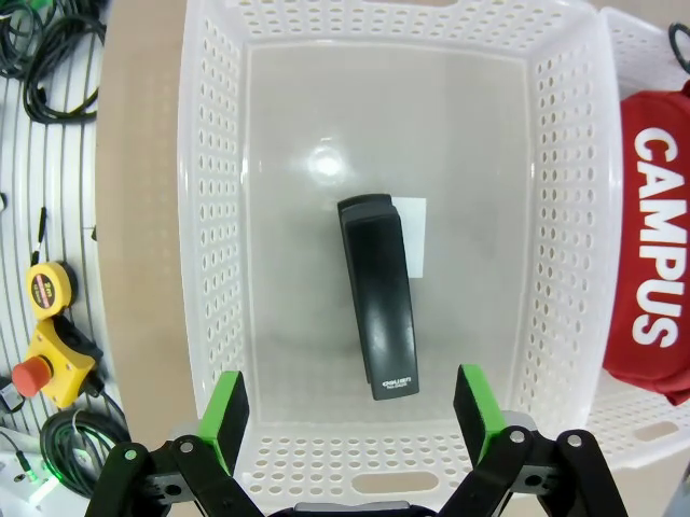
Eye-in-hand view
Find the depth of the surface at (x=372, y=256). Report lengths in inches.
About 7.5 inches.
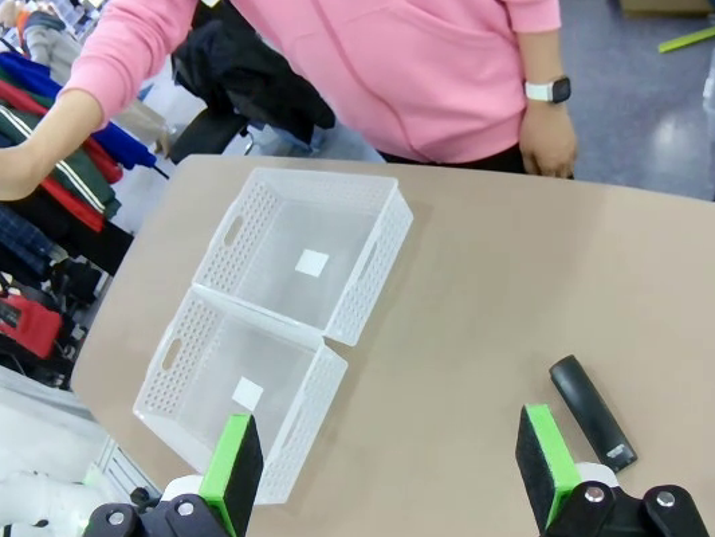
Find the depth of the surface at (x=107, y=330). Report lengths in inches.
About 37.1 inches.
